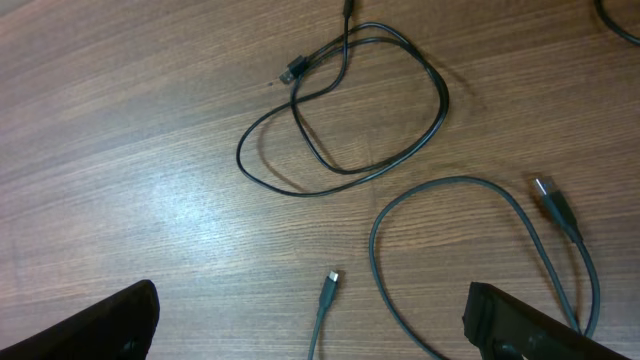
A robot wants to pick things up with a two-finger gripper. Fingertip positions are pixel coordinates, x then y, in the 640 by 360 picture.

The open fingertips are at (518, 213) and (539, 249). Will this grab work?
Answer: No

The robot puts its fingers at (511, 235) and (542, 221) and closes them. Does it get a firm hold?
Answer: Yes

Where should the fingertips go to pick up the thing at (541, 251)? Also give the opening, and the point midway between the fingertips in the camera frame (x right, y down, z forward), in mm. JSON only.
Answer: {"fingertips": [[510, 239], [548, 222]], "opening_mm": 28, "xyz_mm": [155, 38, 236]}

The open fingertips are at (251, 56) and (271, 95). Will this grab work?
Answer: No

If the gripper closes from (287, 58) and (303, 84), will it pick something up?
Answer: Yes

